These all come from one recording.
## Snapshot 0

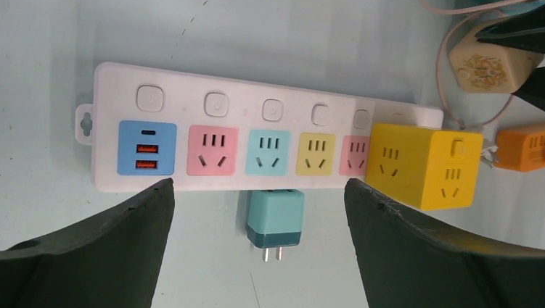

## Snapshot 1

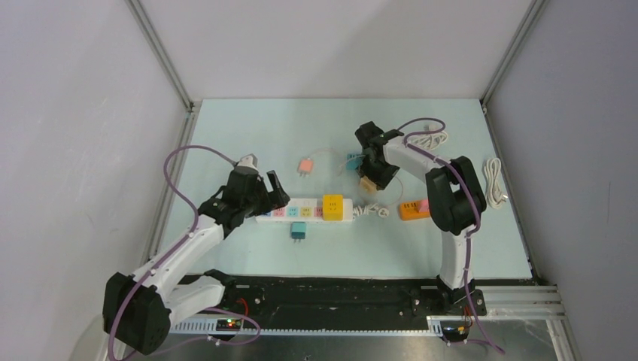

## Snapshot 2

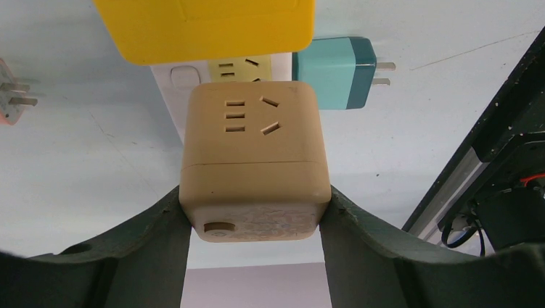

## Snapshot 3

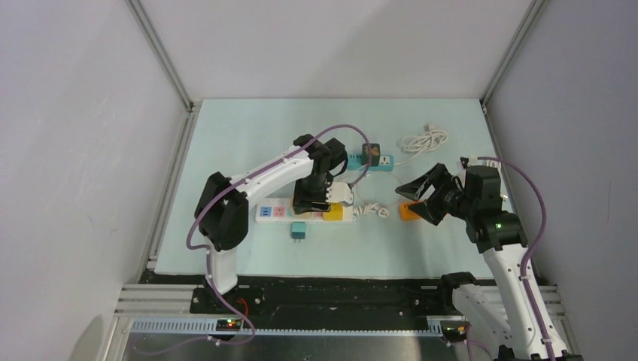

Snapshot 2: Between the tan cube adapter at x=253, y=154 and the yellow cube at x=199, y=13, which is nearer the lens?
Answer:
The yellow cube.
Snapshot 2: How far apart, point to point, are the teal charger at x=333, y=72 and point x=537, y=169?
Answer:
Approx. 28.4 centimetres.
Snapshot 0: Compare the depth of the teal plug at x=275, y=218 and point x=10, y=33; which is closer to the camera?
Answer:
Point x=10, y=33.
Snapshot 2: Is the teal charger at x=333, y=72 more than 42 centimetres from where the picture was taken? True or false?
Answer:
False.
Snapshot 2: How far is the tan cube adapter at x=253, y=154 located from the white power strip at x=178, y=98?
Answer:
Approx. 9.1 centimetres.
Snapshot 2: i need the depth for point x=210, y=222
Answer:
Approx. 12.3 centimetres.
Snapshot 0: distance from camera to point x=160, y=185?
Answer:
Approx. 13.2 centimetres.
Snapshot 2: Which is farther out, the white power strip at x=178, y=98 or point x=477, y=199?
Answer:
Point x=477, y=199.
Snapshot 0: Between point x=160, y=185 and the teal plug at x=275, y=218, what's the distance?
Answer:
Approx. 12.8 centimetres.
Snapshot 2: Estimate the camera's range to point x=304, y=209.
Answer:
Approx. 11.6 centimetres.
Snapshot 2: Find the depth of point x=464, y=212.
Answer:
Approx. 40.1 centimetres.
